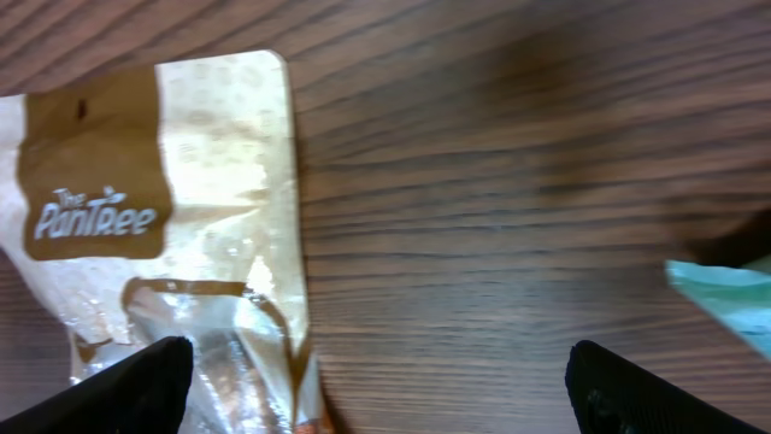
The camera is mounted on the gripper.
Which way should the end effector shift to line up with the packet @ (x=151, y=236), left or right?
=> left
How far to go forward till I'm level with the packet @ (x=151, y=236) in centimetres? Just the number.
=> 5.3
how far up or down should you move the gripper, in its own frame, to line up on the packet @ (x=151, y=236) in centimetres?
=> up by 0.5
